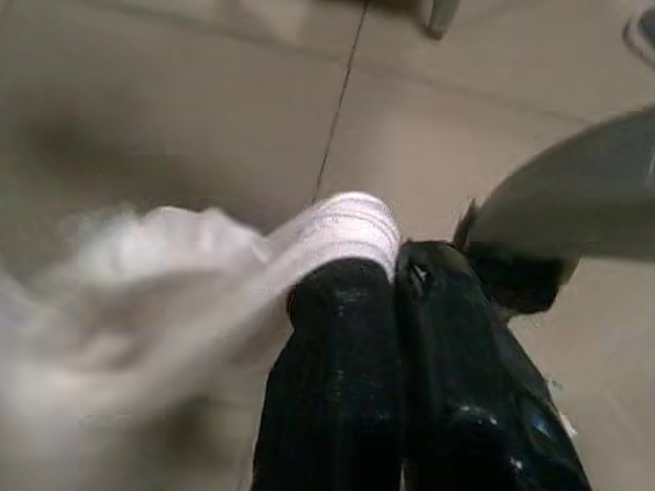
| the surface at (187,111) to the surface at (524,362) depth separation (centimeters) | 78.9 |
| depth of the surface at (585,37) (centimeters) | 91.8 |
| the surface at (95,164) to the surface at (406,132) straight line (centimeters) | 48.5 |
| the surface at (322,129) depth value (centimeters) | 85.3 |
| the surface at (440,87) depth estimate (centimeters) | 87.9 |
